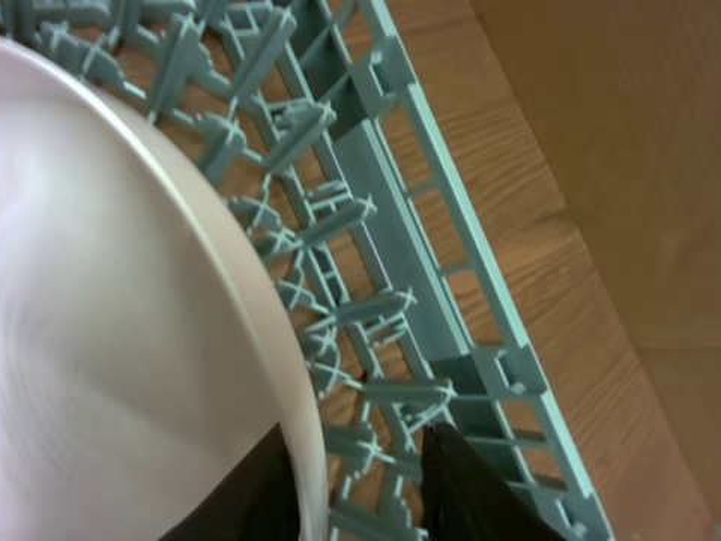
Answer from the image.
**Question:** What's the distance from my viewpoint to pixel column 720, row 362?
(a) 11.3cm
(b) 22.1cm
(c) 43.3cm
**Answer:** (c) 43.3cm

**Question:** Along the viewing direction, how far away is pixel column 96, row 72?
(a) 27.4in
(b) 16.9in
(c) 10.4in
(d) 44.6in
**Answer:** (c) 10.4in

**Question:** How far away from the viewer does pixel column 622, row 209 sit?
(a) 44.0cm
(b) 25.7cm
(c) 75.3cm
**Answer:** (a) 44.0cm

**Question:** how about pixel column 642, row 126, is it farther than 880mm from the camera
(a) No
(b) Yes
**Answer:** (a) No

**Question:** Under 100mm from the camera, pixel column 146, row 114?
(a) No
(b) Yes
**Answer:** (a) No

